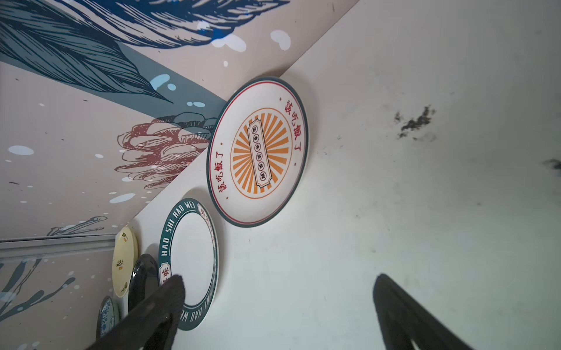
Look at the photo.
Prompt: What is the depth value of pixel (250, 294)?
Response: 0.241 m from the camera.

Prompt: Depth estimate for pixel (464, 100), please.
Response: Estimated at 0.143 m.

Prompt: Tell me the distance from the camera to pixel (96, 228).
Response: Roughly 0.558 m.

Prompt: Which of pixel (325, 283) and pixel (467, 330) is at the front, depth-wise?
Response: Closer: pixel (467, 330)

Prompt: What is the direct line distance between pixel (325, 283) and pixel (96, 228)?
Response: Best guess: 0.677 m.

Prompt: Who's closer to the camera, pixel (104, 333) or pixel (119, 29)?
Response: Pixel (119, 29) is closer.

